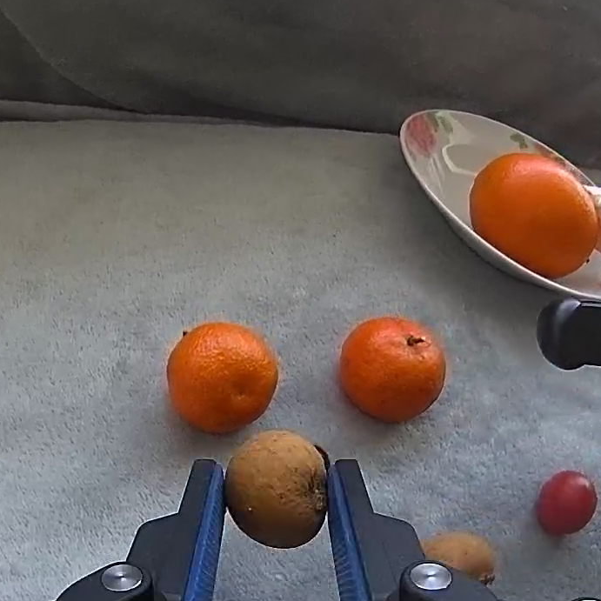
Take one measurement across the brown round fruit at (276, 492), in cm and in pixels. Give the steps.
True span: about 2.7 cm
Opposite edges: (276, 429), (276, 548)
Apparent span = 548 - 429 = 119 px
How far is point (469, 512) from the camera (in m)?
0.180
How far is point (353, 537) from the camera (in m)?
0.091
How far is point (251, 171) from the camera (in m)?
0.286
